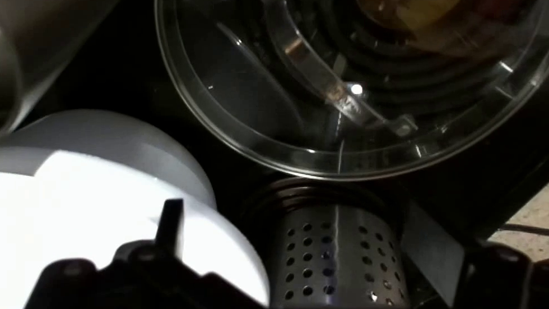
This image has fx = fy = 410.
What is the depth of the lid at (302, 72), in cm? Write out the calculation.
Real size ≈ 25.7 cm
Endpoints: (170, 72), (548, 72)
Size in pixels = 548 - 170 = 378 px
Depth = focal length × real size / size in pixels = 410 × 25.7 / 378 = 27.9 cm
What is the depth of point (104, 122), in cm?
31.3
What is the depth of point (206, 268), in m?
0.282
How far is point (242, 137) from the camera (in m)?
0.349
